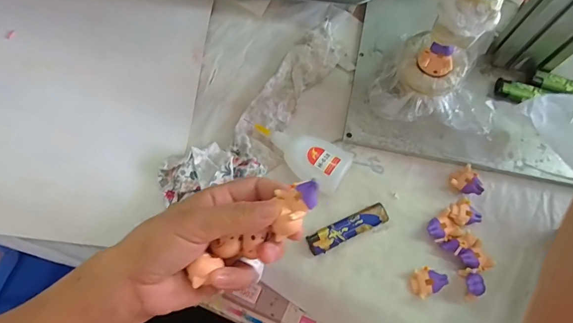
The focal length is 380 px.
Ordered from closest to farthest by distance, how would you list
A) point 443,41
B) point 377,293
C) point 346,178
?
1. point 443,41
2. point 377,293
3. point 346,178

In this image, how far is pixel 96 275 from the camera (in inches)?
10.29

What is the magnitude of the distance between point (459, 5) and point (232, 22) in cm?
25.8

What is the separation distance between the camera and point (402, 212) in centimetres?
36.7

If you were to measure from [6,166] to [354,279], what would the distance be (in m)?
0.363

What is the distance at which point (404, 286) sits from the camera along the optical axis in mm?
347

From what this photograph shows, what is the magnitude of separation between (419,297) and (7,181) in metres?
0.414

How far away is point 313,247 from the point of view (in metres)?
0.355

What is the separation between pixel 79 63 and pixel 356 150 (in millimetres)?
315

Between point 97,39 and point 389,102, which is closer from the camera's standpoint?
point 389,102

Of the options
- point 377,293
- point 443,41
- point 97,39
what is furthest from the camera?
point 97,39

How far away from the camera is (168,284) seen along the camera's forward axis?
0.265 metres

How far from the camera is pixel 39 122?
0.402 meters

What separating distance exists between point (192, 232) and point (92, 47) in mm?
287

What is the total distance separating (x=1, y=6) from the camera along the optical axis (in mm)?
433

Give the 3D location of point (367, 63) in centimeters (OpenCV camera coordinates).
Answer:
(8.9, -10.7, 40.7)

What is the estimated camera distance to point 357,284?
349mm

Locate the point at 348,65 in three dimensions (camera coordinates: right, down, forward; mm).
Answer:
(70, -107, 412)

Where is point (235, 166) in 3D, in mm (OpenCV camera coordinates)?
(-49, 5, 363)

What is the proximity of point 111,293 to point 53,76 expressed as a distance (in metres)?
0.272

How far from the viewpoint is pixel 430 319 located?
34.2 cm

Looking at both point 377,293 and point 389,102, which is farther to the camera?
point 389,102

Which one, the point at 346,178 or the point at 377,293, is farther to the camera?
the point at 346,178
